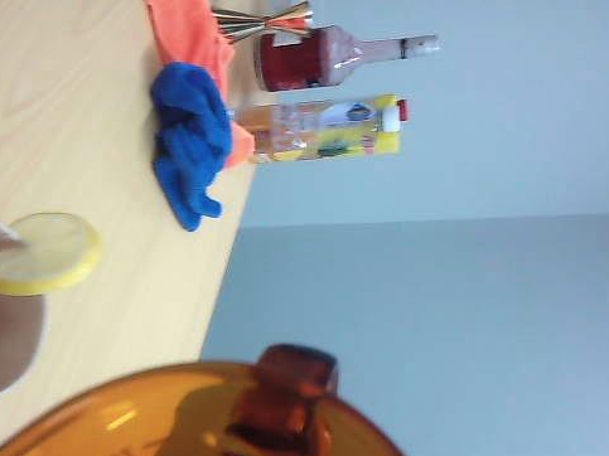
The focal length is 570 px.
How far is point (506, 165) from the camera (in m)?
2.126
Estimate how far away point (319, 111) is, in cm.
81.2
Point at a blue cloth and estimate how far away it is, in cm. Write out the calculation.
Position in the image: (193, 139)
Edge pixels: (189, 64), (195, 229)
Span in the image = √((195 − 189)² + (229 − 64)²) = 165 px
Physical span ≈ 17.4 cm
Distance = focal length × physical span / span in the image = 570 × 17.4 / 165 = 60.1 cm
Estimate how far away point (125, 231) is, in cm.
53.7
